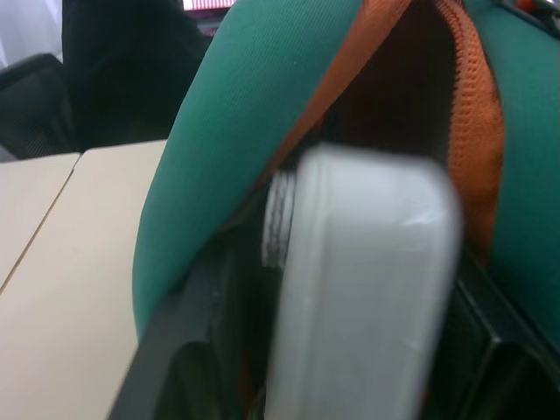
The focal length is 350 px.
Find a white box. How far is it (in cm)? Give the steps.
Location: (358, 297)
Edge pixels: (282, 280), (446, 304)
Size in pixels = √((446 - 282)² + (304 - 280)²) = 166 px
Actual size ≈ 2.9 cm
Distance = focal length · actual size / size in pixels = 350 · 2.9 / 166 = 6.1 cm
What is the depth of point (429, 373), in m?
0.061
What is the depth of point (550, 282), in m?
0.063
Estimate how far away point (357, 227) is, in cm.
5.8
